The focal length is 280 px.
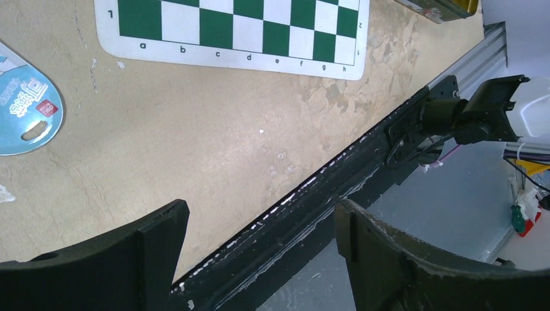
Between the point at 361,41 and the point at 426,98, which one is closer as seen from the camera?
the point at 361,41

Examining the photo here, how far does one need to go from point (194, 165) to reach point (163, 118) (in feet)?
0.202

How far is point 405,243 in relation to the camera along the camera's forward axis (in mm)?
86

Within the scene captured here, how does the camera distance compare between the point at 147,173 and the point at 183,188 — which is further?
the point at 183,188

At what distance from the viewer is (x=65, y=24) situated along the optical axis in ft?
0.779

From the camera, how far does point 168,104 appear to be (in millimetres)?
290

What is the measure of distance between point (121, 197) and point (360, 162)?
335mm

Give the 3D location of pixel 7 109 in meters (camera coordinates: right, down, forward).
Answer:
(-0.224, -0.040, 0.227)

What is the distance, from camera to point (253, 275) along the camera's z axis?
37.6 centimetres

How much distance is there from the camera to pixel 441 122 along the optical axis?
1.465 ft

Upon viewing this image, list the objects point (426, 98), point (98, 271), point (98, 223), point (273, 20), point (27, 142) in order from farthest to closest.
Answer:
point (426, 98) > point (273, 20) > point (98, 223) > point (27, 142) > point (98, 271)

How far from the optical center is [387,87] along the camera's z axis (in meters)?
0.450

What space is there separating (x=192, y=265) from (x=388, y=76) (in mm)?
400

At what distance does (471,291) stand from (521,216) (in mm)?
953

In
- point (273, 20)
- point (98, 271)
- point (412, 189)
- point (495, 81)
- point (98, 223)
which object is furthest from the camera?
point (412, 189)

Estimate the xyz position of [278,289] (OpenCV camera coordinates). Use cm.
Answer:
(-0.1, 19.0, 40.2)

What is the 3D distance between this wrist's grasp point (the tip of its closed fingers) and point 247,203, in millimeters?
217

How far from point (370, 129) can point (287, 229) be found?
20.7cm

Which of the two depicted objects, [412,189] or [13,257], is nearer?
[13,257]

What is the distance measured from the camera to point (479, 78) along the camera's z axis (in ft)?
1.874

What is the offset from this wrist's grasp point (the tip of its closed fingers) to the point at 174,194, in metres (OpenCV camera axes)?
(-0.109, 0.016, 0.163)

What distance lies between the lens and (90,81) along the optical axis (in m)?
0.253

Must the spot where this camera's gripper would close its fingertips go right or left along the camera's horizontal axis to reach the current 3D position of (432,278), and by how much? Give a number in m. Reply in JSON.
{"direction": "right", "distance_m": 0.041}

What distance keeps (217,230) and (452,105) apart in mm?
403

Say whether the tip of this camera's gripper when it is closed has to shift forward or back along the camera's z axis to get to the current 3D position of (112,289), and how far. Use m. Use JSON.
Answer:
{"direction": "back", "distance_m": 0.069}

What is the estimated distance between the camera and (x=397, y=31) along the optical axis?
437mm

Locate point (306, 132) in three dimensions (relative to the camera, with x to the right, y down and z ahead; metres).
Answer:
(0.037, -0.036, 0.385)
